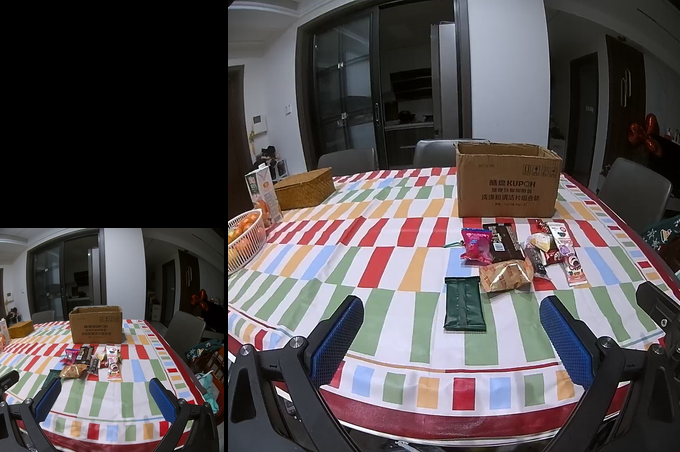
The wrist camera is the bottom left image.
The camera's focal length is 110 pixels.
> I want the one farther from the camera, the long pink-and-white strip pack at [112, 362] or point [169, 401]. Use a full sentence.
Of the long pink-and-white strip pack at [112, 362] and point [169, 401], the one sitting further away is the long pink-and-white strip pack at [112, 362].
> What depth does the camera see point [84, 299] at? Round it. Use a full sentence.
In this image, the depth of point [84, 299] is roughly 345cm.
> Let me know the depth of point [79, 354]. Round it. Use a full sentence.
The distance between the lens and point [79, 354] is 39cm.
> Which is at less depth: point [124, 434] or point [172, 365]? Use a full sentence.
In this photo, of point [124, 434] and point [172, 365], the one closer to the camera is point [124, 434].
> Point [71, 281] or point [53, 262]: which one is farther away from the camera? Use a full sentence.
From the camera's viewpoint, the farther of point [71, 281] and point [53, 262] is point [71, 281].
> What's the 3D distance the long pink-and-white strip pack at [112, 362] to point [169, 401]? Round it. Use a full sentence.
The direct distance between the long pink-and-white strip pack at [112, 362] and point [169, 401] works out to 27cm.
